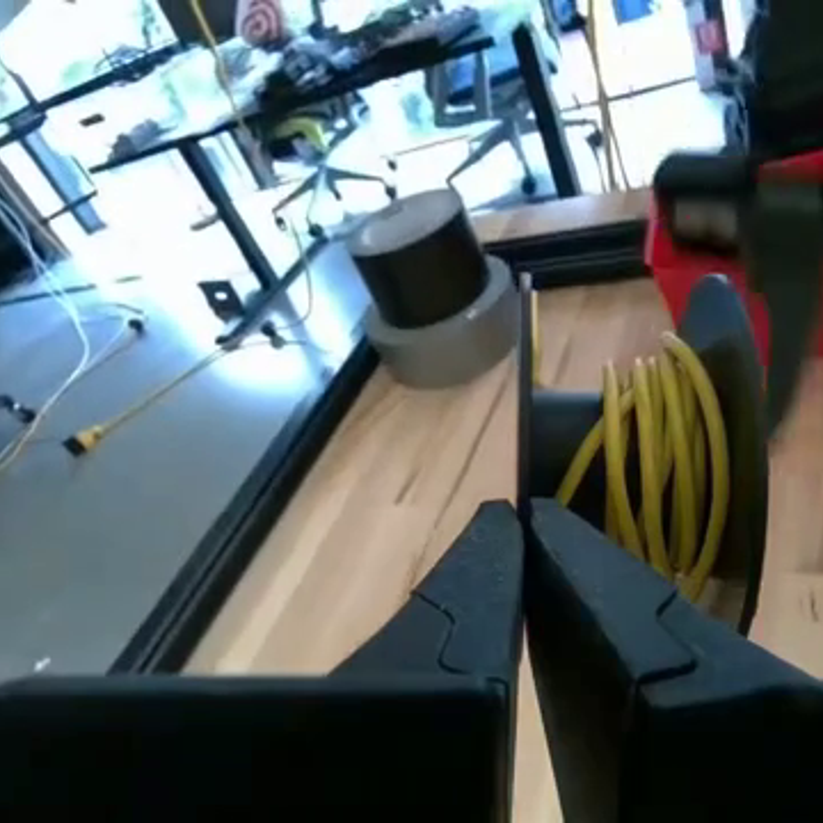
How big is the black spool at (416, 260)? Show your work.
Actual span ≈ 9.8 cm
Edge pixels: (366, 284), (474, 235)
Apparent span = √((474 − 366)² + (284 − 235)²) = 119 px
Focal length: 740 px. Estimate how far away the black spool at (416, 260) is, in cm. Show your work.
Distance = focal length × actual span / apparent span = 740 × 9.8 / 119 = 60.9 cm
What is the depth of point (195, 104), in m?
2.521
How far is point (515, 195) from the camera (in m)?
2.853
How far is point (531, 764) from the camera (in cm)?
35.8
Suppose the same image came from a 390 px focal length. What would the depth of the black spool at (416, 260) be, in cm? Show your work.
Distance = focal length × actual span / apparent span = 390 × 9.8 / 119 = 32.1 cm
